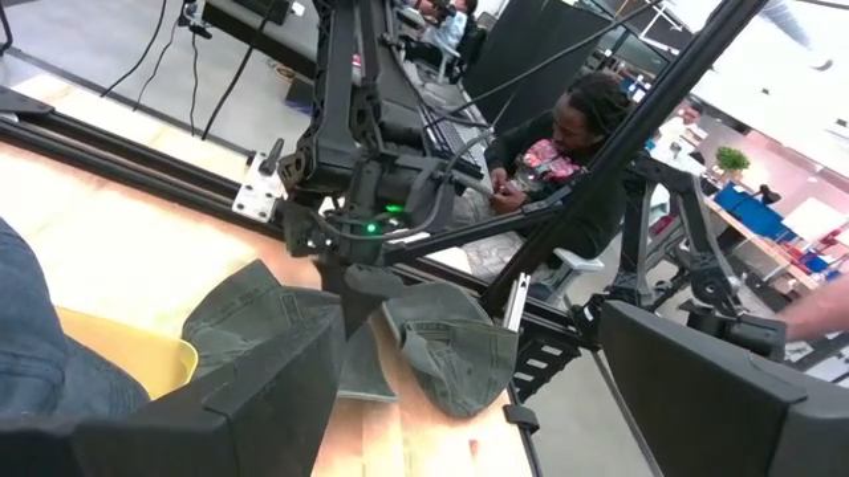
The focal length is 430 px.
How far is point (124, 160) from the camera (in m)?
0.56
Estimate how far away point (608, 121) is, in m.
1.30
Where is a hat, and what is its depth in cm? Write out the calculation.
Position in the image: (458, 350)
Edges: (421, 284), (494, 401)
Size in the image = √((494 - 421)² + (401 - 284)²) = 138 px
Real size ≈ 20.5 cm
Distance = focal length × real size / size in the image = 430 × 20.5 / 138 = 63.9 cm
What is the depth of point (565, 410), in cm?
214.7
